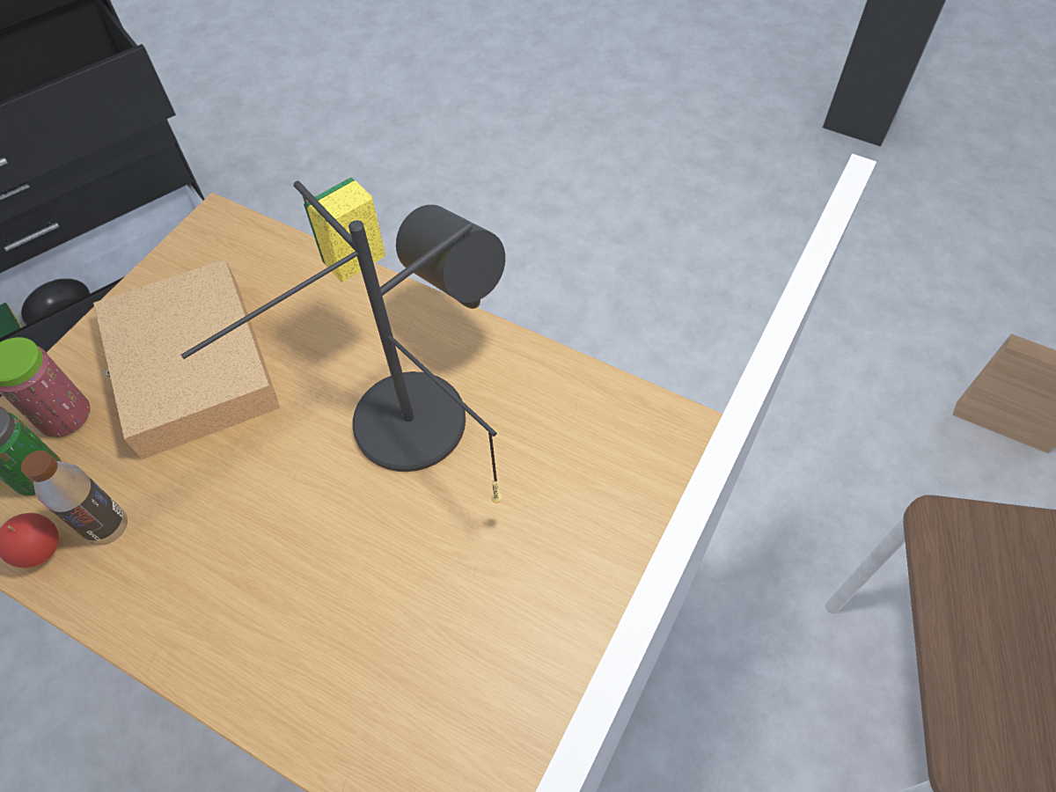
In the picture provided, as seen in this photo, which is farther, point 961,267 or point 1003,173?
point 1003,173

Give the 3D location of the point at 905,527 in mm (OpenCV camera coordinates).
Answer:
(565, 197, 1246)

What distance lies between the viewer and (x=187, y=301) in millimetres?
1097

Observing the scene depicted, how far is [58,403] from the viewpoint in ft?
3.302

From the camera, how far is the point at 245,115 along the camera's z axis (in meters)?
2.435

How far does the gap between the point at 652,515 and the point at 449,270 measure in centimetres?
37.1

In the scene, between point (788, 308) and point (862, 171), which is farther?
point (862, 171)

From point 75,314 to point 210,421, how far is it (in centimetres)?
107.6

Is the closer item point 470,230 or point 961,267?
point 470,230

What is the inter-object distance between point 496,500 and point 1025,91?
2339mm

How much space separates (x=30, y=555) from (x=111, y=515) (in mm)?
91

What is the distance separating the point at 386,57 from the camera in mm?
2566

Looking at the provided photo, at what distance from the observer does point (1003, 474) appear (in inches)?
70.04

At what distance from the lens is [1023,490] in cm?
175.9

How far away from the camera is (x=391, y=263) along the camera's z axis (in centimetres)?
212.4

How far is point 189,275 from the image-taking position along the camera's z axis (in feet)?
3.676

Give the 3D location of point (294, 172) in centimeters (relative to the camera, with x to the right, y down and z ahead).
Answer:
(-64.6, -61.7, 230.5)
